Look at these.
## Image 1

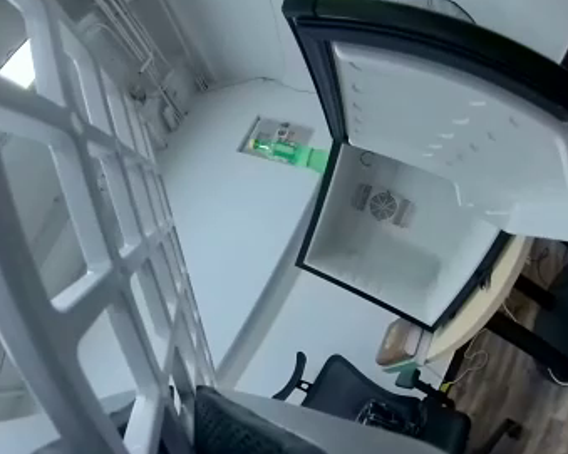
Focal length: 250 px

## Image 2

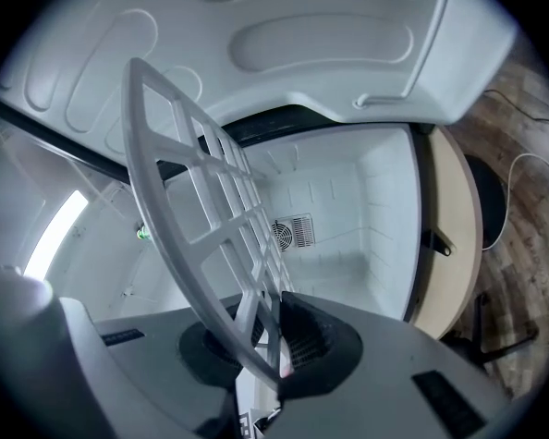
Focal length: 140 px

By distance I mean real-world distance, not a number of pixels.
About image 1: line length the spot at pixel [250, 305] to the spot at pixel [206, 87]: 2.33m
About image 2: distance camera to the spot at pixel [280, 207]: 0.39m
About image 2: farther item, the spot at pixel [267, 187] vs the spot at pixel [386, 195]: The spot at pixel [267, 187]
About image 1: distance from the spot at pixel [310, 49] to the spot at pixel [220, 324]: 1.64m
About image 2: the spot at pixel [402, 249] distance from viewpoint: 0.19m
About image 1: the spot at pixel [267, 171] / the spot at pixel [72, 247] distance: 1.84m
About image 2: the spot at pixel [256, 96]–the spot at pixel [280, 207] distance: 0.31m
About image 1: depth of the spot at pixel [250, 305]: 1.63m
